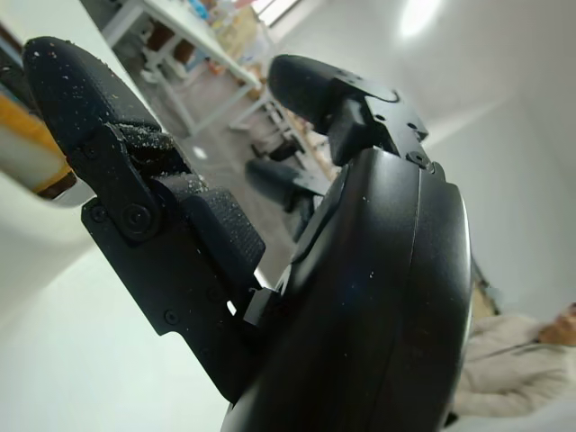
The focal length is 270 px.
est. distance the spot at pixel (528, 288) to the spot at pixel (156, 79) (meters):
4.3
est. distance the spot at pixel (510, 24) to the spot at pixel (530, 184) (meters):
1.6
est. distance the spot at pixel (130, 387) to the spot at pixel (37, 346) (meters):
0.1
the spot at pixel (530, 184)/the spot at pixel (156, 79) closer to camera:
spot at pixel (156, 79)
depth at the spot at pixel (510, 24) (meters):
2.5
farther one between the spot at pixel (130, 387) and the spot at pixel (389, 31):
spot at pixel (389, 31)
estimated depth of the spot at pixel (37, 346) (meters):
0.2
